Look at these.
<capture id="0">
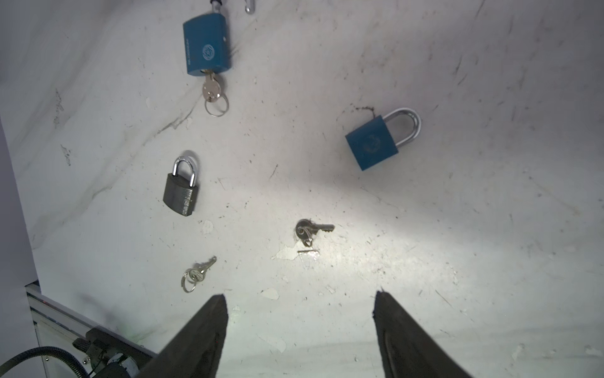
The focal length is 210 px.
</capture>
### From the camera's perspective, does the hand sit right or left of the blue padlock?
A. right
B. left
A. right

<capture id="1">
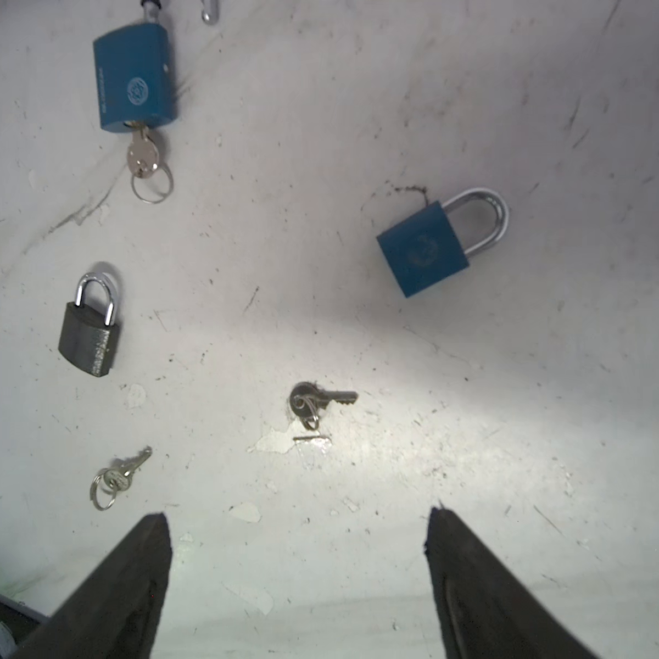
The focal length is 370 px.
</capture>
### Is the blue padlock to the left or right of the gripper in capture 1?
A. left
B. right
A. left

